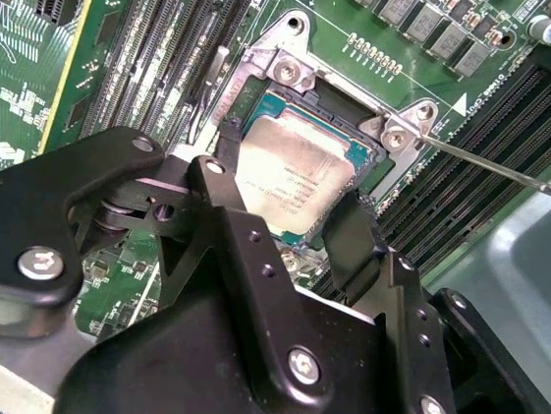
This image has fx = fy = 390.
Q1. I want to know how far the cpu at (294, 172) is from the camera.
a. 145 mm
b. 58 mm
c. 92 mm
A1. a.

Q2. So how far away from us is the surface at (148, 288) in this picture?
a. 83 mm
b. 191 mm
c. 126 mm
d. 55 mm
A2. b.

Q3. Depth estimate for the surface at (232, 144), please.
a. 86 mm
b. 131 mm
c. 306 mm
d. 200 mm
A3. b.

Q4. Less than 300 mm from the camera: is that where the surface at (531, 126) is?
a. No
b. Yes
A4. b.

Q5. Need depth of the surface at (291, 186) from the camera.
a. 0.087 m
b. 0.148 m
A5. b.

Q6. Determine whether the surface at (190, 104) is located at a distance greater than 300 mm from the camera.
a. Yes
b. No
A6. b.

